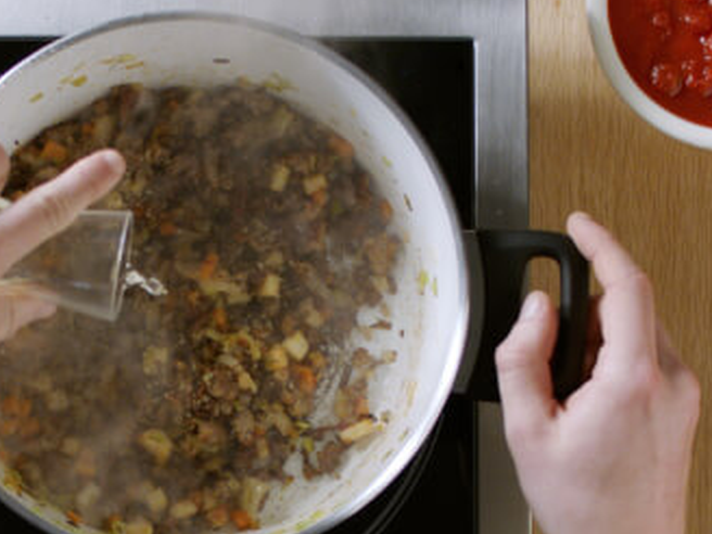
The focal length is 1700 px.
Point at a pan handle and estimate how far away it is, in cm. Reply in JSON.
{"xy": [506, 302], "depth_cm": 71.0}
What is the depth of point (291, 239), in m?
0.776
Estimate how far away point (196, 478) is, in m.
0.770
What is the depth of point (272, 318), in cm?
77.5
